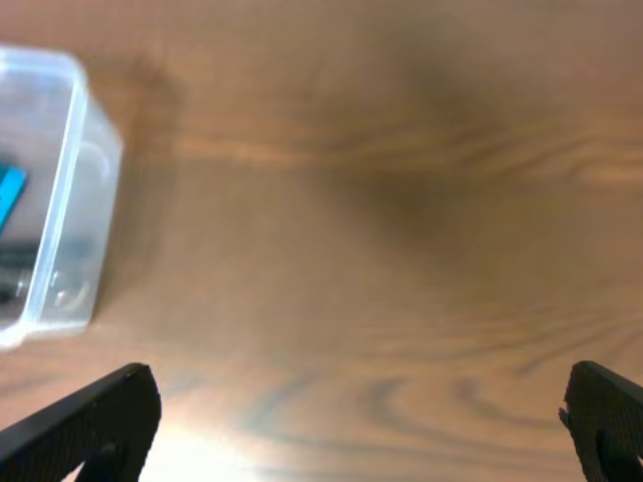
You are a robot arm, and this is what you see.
The front-to-back separation from point (111, 400) back to point (552, 447) is 252 mm.
The front-to-back separation from point (441, 245) back to point (531, 23) is 56 mm.
In camera coordinates, point (460, 217) has a depth of 377 mm.
